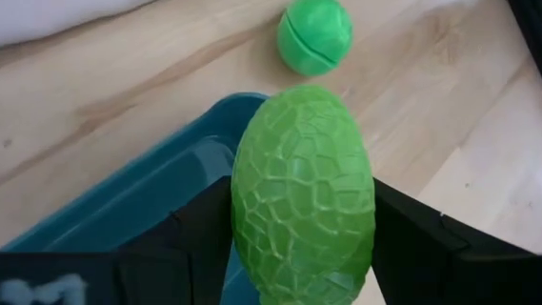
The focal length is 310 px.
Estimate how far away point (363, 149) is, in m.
0.079
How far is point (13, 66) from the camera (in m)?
0.150
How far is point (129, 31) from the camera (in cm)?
17.6
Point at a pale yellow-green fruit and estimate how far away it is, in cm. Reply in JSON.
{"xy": [303, 195], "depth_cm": 7.2}
